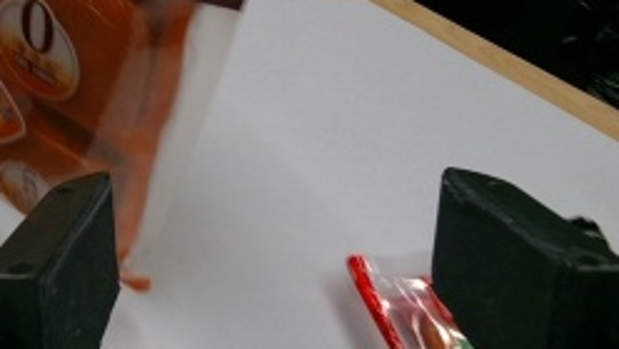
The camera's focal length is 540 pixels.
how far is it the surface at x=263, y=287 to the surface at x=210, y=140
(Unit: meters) 0.13 m
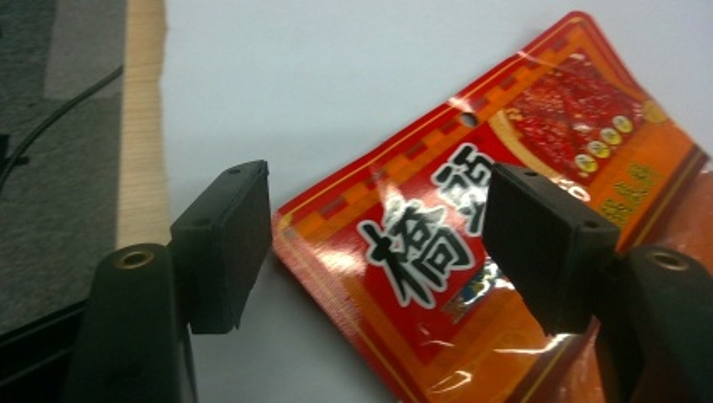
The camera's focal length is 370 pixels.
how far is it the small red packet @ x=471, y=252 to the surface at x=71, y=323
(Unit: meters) 0.11 m
